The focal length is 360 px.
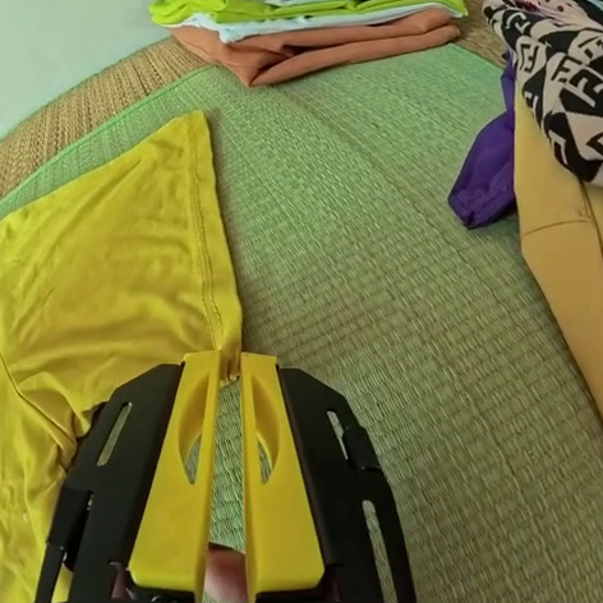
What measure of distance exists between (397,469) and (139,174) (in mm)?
332

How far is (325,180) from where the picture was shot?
0.26 metres

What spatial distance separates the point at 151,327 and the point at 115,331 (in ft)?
0.10

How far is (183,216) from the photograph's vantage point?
0.27 metres

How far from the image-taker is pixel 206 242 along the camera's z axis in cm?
24.8

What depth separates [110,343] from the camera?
0.704 ft

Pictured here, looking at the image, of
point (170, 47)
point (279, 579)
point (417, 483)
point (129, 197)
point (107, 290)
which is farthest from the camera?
point (170, 47)

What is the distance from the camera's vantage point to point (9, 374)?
0.21 metres

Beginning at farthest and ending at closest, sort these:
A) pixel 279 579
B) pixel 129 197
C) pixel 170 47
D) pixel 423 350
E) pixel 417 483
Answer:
1. pixel 170 47
2. pixel 129 197
3. pixel 423 350
4. pixel 417 483
5. pixel 279 579

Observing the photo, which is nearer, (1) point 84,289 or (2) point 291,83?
(1) point 84,289

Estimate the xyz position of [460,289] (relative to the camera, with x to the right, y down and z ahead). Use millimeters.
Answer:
(90, -9, 195)

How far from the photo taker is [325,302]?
0.681 feet

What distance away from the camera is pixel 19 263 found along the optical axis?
29.6 cm

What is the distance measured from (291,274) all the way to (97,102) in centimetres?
49.4

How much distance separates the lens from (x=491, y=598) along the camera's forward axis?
11.3 cm

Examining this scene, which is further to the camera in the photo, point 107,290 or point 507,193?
point 107,290

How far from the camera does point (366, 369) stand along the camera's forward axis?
18.3 centimetres

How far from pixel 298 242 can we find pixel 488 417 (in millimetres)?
151

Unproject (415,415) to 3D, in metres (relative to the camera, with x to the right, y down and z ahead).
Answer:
(0.057, 0.053, 0.166)

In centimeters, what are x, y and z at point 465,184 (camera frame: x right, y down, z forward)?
(11.1, -8.0, 22.8)

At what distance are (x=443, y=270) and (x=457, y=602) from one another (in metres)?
0.17

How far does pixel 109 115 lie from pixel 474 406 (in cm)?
54.2
